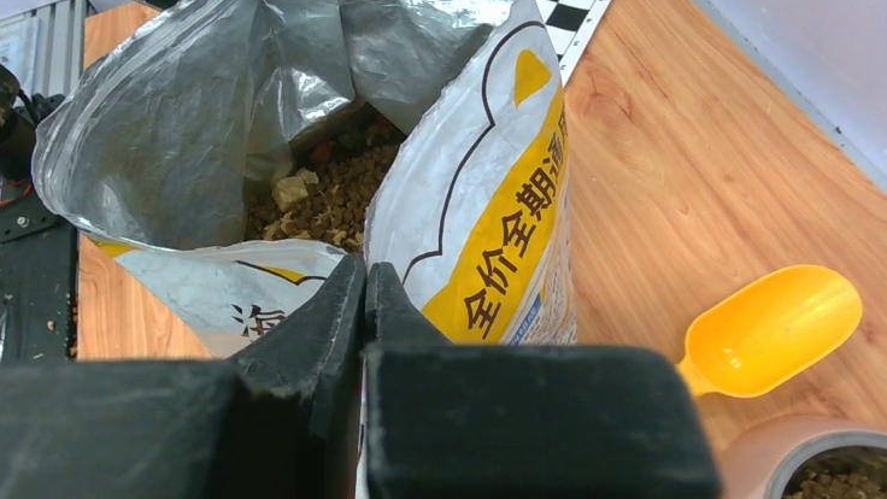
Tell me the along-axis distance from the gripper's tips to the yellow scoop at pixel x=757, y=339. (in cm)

7.5 cm

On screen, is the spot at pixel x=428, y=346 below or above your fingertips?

Below

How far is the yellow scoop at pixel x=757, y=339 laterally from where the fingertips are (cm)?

Right by 26.0 cm

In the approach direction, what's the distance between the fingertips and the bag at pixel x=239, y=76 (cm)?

12.0 cm

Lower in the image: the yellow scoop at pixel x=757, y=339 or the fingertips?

The yellow scoop at pixel x=757, y=339

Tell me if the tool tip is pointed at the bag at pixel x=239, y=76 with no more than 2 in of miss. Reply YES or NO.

NO

